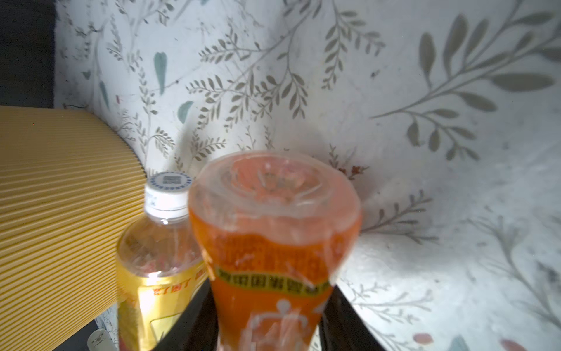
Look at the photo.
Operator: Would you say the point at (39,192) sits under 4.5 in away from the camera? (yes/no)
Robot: no
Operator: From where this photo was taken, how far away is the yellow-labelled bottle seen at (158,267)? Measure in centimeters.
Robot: 12.0
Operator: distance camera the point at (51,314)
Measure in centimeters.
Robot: 16.7
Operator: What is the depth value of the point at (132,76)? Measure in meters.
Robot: 0.186
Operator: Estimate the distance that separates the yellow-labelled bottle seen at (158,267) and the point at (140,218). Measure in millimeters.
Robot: 38
